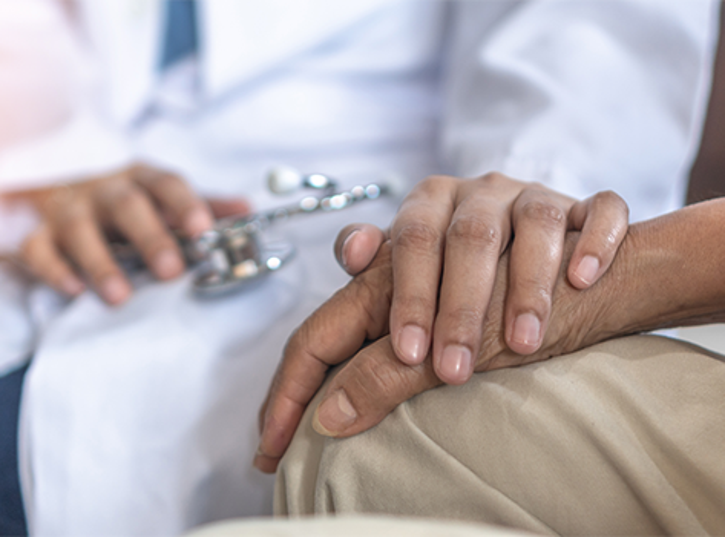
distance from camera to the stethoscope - 18.5 inches
